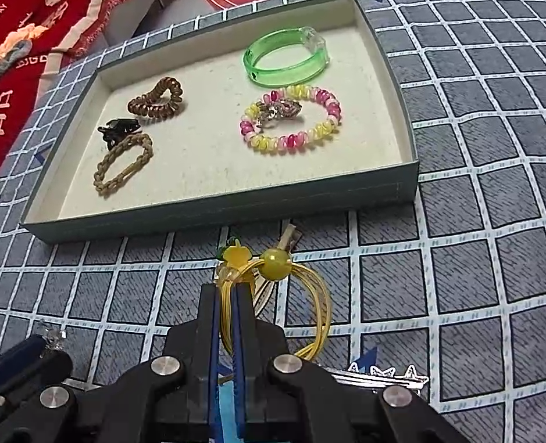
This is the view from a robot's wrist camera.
The photo places pixel [404, 399] at a depth of 7 cm.
The distance from the camera to pixel [329, 378] is 8 cm.
The distance from the camera to pixel [403, 274] comes out to 18 cm.
The camera depth at pixel [413, 98] is 23 cm.
